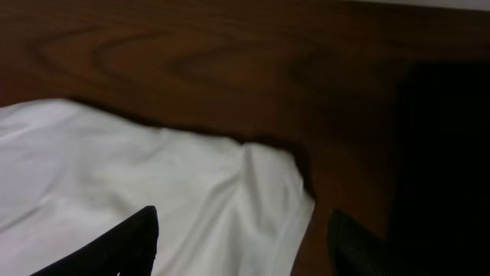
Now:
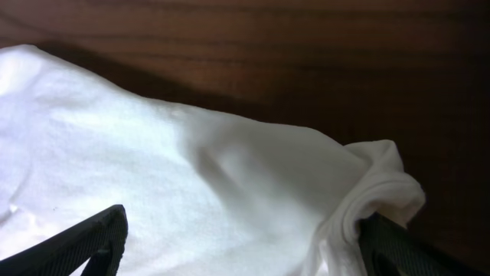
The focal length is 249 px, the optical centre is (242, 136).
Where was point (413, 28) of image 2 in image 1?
[354, 122]
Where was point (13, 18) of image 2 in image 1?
[113, 73]
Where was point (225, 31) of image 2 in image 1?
[265, 108]
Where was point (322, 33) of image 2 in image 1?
[315, 118]
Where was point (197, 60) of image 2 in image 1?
[248, 121]
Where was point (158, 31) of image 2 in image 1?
[224, 101]
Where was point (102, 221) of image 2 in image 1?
on the gripper
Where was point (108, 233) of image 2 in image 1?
on the gripper
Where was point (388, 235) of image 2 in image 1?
on the gripper
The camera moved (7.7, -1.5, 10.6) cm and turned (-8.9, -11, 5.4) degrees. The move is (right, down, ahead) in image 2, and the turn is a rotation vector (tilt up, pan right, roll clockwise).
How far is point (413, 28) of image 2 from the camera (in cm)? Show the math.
In image 1: (354, 122)
Lens distortion: small
Without the rotation = (354, 122) rotated by (8.9, 11, -5.4) degrees = (418, 64)
Shift in y = 64 − 28 = 36 px
Pixels from centre = 64 − 136 = -72 px
Depth = (focal length × move down − pixels from centre × move ahead) / shift = (249 × (-1.5) − (-72) × 10.6) / 36 = (-373.5 − (-763.2)) / 36 = 389.7 / 36 = 10.8 cm
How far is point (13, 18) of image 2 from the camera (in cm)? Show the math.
In image 1: (113, 73)
Lens distortion: small
Without the rotation = (113, 73) rotated by (8.9, 11, -5.4) degrees = (158, 47)
Shift in x = 158 − 13 = 145 px
Pixels from centre = 158 − 242 = -84 px
Depth = (focal length × move right − pixels from centre × move ahead) / shift = (249 × 7.7 − (-84) × 10.6) / 145 = (1917.3 − (-890.4)) / 145 = 2807.7 / 145 = 19.4 cm
